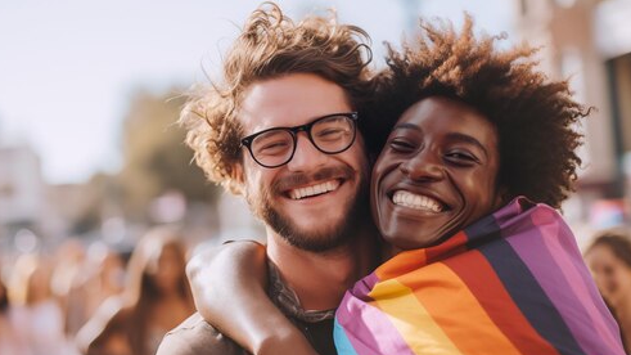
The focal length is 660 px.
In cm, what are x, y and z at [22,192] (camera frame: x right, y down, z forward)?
(-2820, 142, 6264)

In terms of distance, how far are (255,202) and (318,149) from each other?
12.3 inches

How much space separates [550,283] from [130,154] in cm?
4491

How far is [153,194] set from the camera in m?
43.3

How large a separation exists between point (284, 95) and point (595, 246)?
273cm

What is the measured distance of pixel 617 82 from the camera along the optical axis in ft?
48.7

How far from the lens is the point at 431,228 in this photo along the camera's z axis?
2016 mm

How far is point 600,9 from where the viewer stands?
48.8ft

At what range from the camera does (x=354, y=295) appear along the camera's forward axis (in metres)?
2.00

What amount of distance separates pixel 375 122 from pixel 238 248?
2.28 feet

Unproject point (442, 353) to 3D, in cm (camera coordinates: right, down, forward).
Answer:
(32, 44, 166)

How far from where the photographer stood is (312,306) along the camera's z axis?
90.6 inches

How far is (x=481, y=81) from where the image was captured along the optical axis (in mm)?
2206

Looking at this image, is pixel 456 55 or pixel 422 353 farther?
pixel 456 55

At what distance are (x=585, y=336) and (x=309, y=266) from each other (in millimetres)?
960

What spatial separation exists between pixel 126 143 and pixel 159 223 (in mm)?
6151

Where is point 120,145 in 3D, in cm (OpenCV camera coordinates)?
(-1382, -223, 4638)

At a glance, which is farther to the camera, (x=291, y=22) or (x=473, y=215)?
(x=291, y=22)

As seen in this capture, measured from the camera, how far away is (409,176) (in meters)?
2.07

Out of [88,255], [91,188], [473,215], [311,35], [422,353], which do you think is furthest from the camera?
[91,188]

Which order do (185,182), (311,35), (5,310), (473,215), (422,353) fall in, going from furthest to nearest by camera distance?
(185,182) > (5,310) > (311,35) > (473,215) > (422,353)

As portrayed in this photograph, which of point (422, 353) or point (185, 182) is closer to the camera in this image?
point (422, 353)

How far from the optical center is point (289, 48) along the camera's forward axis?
238cm
